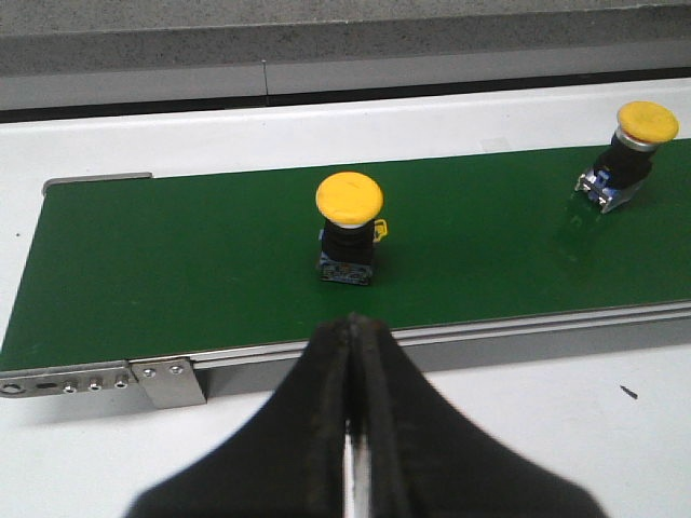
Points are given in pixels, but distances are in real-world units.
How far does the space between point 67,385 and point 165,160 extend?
0.253m

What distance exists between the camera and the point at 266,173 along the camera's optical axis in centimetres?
40.5

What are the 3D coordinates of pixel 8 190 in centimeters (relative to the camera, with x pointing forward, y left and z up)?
(47.3, 30.0, 4.0)

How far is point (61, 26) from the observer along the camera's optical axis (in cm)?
46.6

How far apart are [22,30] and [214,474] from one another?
519mm

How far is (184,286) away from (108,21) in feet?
0.919

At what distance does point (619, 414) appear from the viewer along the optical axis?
0.367m

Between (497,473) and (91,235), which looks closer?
(497,473)

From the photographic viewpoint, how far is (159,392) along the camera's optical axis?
33.8cm

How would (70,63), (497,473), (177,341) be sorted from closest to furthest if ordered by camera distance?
(497,473) < (177,341) < (70,63)

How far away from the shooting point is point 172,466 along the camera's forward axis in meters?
0.338

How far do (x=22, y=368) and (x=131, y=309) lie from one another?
0.212 feet

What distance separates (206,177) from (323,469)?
35.9 centimetres

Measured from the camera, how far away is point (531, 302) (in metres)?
0.340

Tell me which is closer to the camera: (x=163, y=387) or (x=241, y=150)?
(x=163, y=387)

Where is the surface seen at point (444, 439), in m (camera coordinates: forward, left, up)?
(0.071, -0.013, -0.027)

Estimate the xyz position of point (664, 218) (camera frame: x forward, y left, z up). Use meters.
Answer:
(0.385, -0.229, 0.012)

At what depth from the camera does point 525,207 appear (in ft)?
1.281

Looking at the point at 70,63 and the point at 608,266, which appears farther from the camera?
the point at 70,63

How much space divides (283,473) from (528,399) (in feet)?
1.144

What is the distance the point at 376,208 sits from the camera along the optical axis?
29.1 centimetres

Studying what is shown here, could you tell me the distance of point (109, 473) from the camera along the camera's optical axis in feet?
1.096

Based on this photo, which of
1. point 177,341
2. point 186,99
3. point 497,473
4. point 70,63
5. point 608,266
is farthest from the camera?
point 186,99
